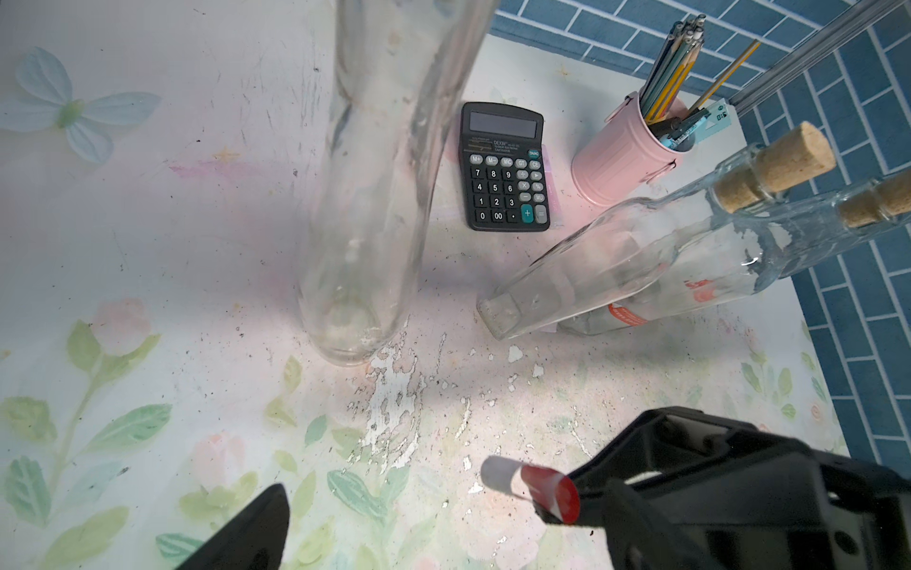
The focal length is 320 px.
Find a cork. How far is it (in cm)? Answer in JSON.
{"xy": [798, 157], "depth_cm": 13.2}
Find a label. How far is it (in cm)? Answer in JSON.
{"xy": [621, 313], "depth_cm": 32.4}
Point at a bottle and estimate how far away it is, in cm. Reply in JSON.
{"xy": [618, 254], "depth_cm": 19.9}
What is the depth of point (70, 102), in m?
0.292
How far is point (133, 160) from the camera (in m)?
0.298
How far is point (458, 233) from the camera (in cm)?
38.9
